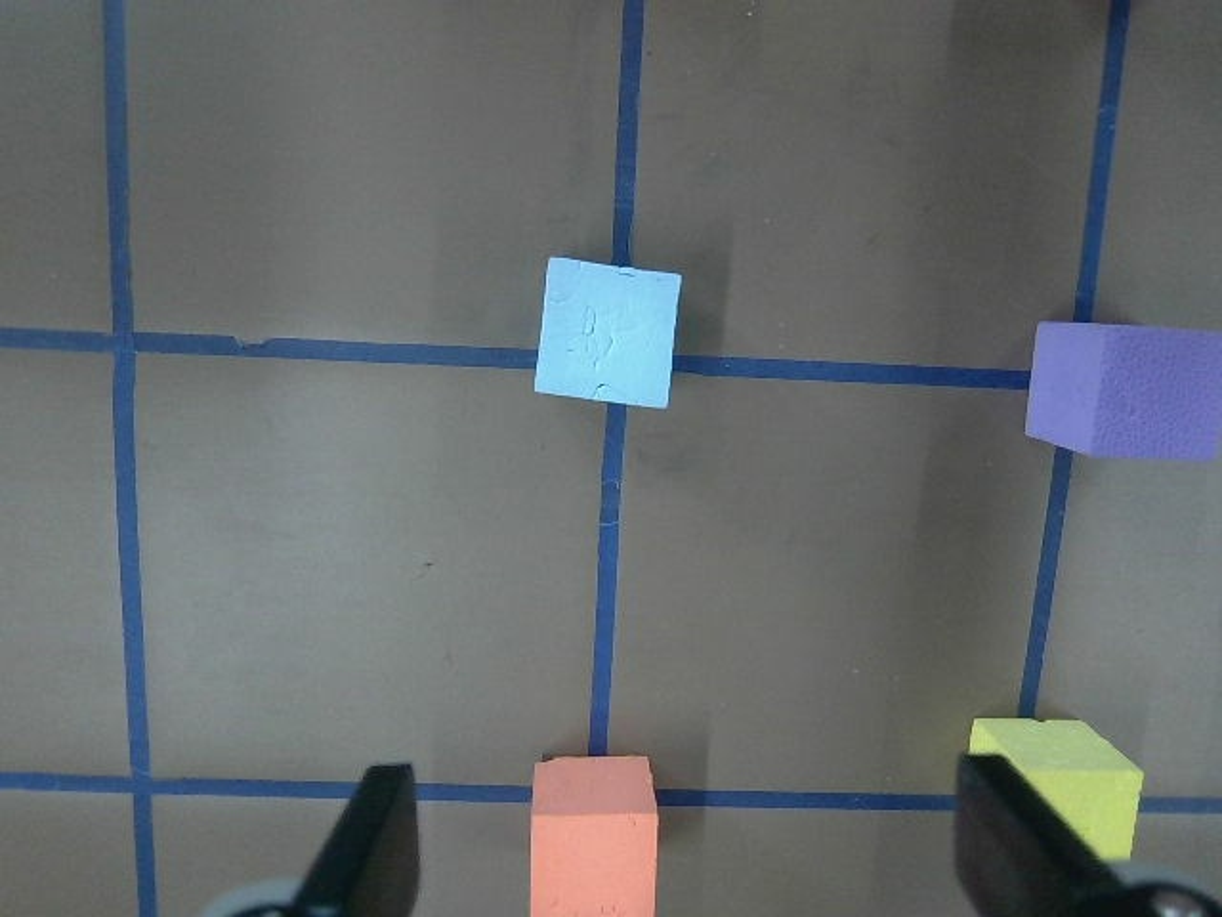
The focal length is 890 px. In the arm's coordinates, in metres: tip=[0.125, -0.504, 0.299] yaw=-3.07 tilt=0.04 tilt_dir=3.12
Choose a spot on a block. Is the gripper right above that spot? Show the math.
Block: pixel (608, 316)
Spot straight below the gripper: (614, 503)
Gap right in the picture ≈ -0.003 m
Gap up in the picture ≈ 0.093 m
Picture right, in the arm's axes = (cos(yaw), sin(yaw)) = (cos(-3.07), sin(-3.07)) = (-0.997, -0.072)
Picture up, in the arm's axes = (-sin(yaw), cos(yaw)) = (0.072, -0.997)
Move = gap right × picture right + gap up × picture up = -0.003 × (-0.997, -0.072) + 0.093 × (0.072, -0.997) = (0.010, -0.093) m
New position = tip + move = (0.125, -0.504) + (0.010, -0.093) = (0.135, -0.597) m
Distance to move = √(0.010² + (-0.093)²) = 0.094 m
Lined up (within 0.02 m)? 0.094 ≥ 0.02, so no
